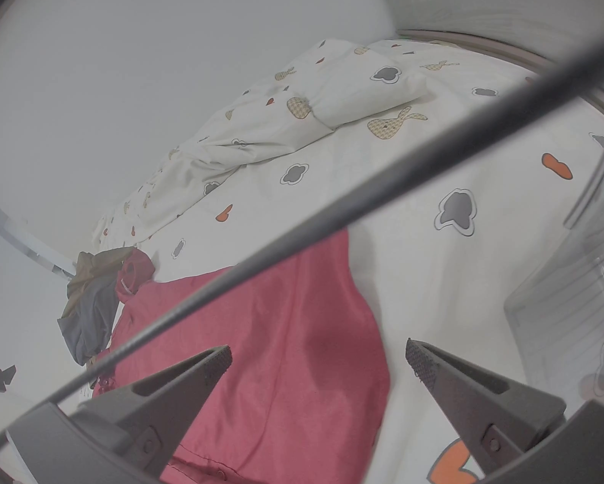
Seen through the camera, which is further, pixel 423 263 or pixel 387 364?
pixel 423 263

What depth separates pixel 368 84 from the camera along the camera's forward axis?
0.230m

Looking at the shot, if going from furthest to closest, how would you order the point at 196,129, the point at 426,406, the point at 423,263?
1. the point at 196,129
2. the point at 423,263
3. the point at 426,406

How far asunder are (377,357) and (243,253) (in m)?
0.195

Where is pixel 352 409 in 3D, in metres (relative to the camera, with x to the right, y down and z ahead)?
(0.028, 0.099, 0.092)

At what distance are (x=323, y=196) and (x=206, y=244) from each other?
0.690 ft

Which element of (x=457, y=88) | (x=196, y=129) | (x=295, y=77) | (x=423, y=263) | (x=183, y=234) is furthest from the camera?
(x=196, y=129)

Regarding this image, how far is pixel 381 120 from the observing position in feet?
0.828

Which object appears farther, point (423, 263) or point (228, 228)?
point (228, 228)

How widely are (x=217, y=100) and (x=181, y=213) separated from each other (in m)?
0.574

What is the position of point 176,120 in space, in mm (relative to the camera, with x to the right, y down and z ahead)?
(-578, -550, 739)

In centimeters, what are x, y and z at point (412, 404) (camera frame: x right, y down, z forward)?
(6.8, 10.2, 9.0)

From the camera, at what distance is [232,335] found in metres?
0.178

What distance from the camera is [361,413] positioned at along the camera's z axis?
0.292 feet

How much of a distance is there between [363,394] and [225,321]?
153 millimetres

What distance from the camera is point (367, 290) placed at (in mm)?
144

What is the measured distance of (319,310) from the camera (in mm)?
135

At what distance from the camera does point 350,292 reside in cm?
13.0

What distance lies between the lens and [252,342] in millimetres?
162

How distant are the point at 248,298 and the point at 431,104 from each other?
1.165 feet

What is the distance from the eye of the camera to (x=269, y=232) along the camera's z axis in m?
0.244

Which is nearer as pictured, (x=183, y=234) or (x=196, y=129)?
(x=183, y=234)

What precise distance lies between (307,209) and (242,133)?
9.30 inches
